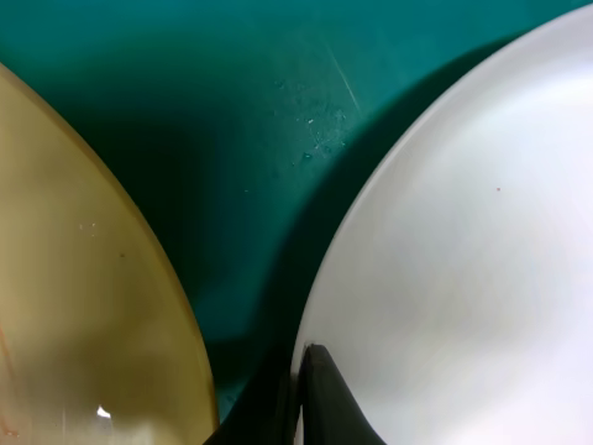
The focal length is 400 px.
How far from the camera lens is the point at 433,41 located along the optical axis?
0.322 ft

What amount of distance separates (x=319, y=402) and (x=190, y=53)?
76 millimetres

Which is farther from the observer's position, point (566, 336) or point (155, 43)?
point (566, 336)

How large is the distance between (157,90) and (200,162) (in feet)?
0.059

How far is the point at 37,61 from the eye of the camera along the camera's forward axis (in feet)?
0.275

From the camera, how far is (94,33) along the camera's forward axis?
0.279 feet

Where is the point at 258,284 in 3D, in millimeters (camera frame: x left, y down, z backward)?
(9, 15, -99)

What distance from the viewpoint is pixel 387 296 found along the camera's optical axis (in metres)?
0.102

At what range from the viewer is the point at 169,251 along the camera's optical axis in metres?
0.094

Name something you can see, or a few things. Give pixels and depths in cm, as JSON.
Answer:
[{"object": "white plate", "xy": [492, 247], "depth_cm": 10.5}]

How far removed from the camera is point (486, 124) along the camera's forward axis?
10.1 cm

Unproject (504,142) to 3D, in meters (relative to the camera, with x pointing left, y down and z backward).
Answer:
(-0.053, -0.020, -0.102)

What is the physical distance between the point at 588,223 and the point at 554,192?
1.4 cm

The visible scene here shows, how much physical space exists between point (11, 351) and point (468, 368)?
11.3 cm

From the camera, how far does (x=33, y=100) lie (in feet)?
0.270

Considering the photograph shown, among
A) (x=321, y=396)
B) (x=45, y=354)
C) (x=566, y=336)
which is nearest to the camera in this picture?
(x=321, y=396)

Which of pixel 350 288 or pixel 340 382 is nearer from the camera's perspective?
pixel 340 382

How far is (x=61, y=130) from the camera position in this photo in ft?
0.275
